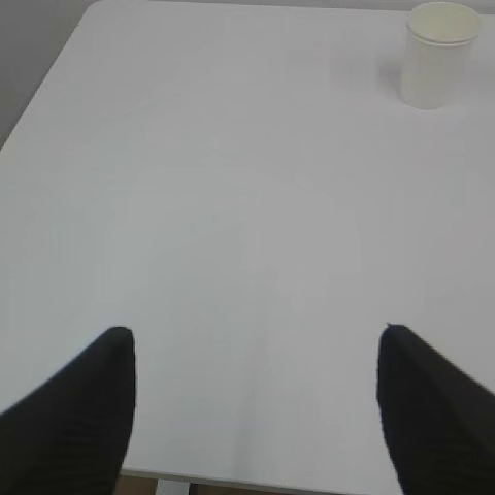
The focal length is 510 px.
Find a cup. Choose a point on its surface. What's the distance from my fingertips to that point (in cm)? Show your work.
Where the fingertips would meet: at (257, 364), depth ~ 12.0 cm
Cup: at (440, 54), depth ~ 48.5 cm
Ahead = object depth - fingertip depth = 48.5 - 12.0 = 36.5 cm
Right of the fingertips ~ 18.1 cm
Down from the fingertips ~ -19.9 cm
Distance = sqrt(ahead**2 + right**2 + down**2) = sqrt(36.5**2 + 18.1**2 + (-19.9)**2) = 45.3 cm
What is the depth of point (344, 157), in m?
0.50
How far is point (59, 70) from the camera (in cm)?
60.0
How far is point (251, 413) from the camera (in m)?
0.34
